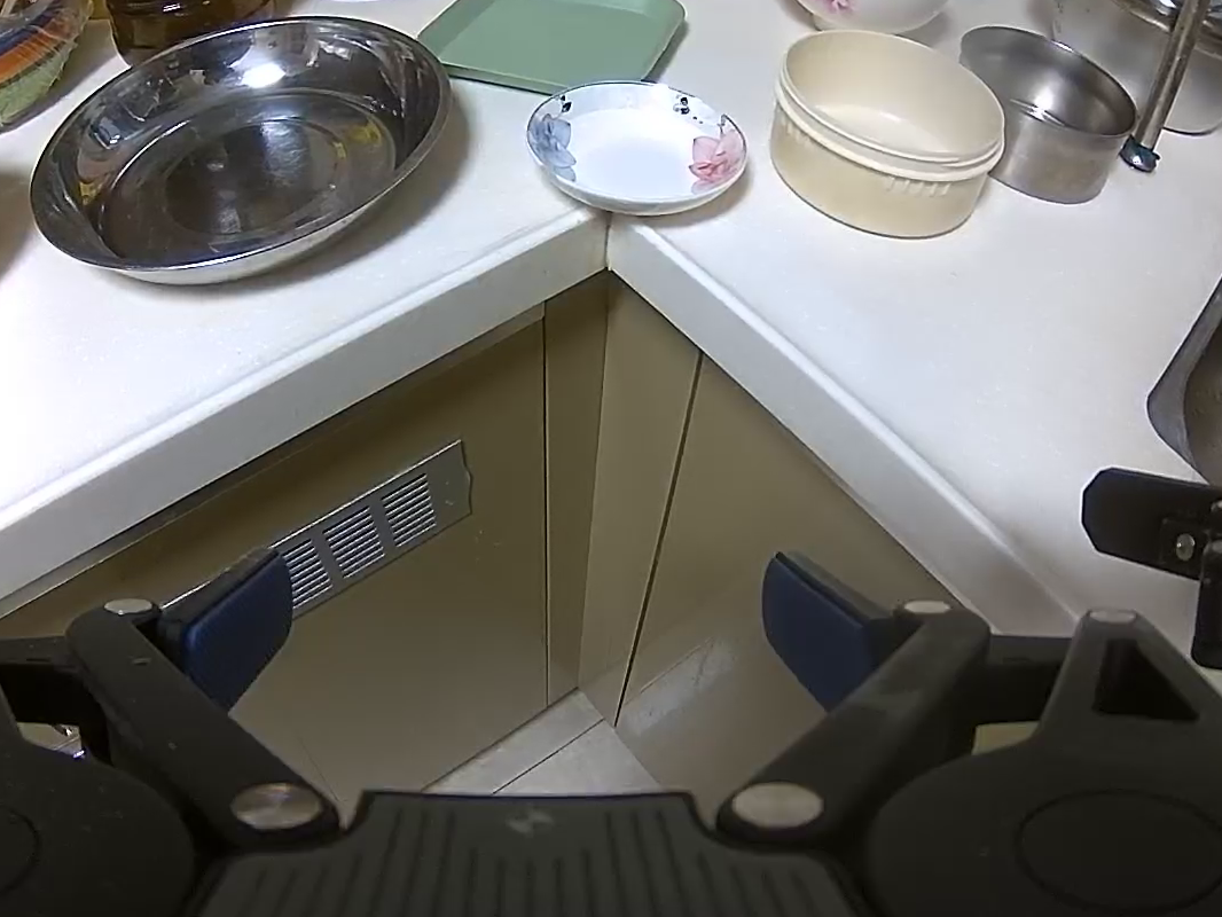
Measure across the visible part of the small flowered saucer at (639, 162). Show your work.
True size ~ 10.1 cm
Edges: (529, 148), (746, 148)
Apparent size = 746 - 529 = 217 px
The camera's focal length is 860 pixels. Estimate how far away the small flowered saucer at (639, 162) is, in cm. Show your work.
Depth = focal length * true size / apparent size = 860 * 10.1 / 217 = 40.0 cm
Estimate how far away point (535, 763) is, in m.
0.932
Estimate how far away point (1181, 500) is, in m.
0.130
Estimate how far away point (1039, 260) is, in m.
0.367
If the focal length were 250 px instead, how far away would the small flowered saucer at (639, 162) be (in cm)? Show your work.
Depth = focal length * true size / apparent size = 250 * 10.1 / 217 = 11.6 cm
